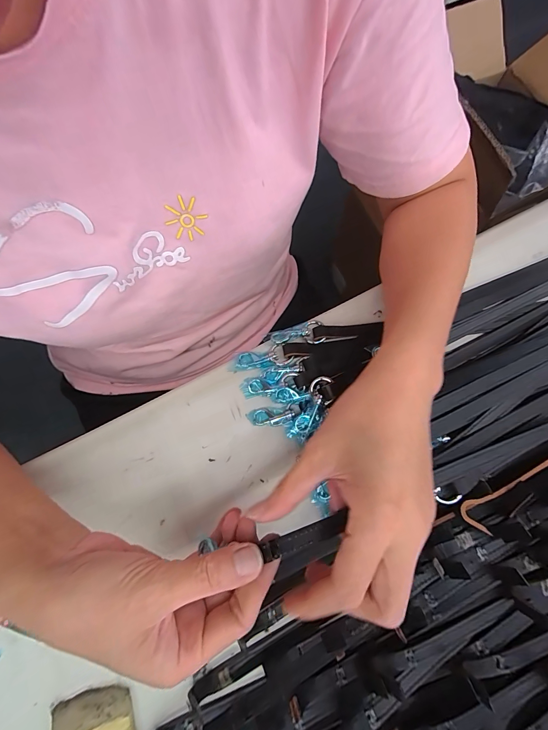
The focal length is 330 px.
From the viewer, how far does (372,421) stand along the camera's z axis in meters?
0.184

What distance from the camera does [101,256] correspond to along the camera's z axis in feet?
0.711

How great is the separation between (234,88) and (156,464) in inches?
10.81

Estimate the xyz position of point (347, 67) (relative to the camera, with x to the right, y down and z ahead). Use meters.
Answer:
(0.046, -0.185, 0.194)

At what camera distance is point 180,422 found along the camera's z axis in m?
0.292

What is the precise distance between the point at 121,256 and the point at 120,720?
0.327m

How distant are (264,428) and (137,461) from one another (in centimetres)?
11.1

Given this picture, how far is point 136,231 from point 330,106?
15.9cm

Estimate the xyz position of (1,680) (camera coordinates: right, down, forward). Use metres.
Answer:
(-0.200, 0.232, 0.257)

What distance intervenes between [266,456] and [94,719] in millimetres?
214

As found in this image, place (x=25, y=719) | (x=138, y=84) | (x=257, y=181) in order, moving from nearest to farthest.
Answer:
(x=138, y=84)
(x=257, y=181)
(x=25, y=719)

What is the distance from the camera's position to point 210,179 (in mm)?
215

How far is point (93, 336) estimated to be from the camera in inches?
10.40

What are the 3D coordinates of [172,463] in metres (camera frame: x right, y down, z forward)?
(-0.086, 0.084, 0.285)

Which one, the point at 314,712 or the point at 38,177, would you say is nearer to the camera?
the point at 38,177

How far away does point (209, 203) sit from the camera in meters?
0.227

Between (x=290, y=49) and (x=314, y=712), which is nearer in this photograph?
(x=290, y=49)

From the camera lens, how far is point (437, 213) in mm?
269

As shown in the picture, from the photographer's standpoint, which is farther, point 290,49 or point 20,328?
point 20,328

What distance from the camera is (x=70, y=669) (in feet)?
0.843

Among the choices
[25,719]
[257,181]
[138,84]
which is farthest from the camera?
[25,719]

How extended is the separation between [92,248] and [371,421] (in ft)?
0.672

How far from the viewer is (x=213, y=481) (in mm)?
282
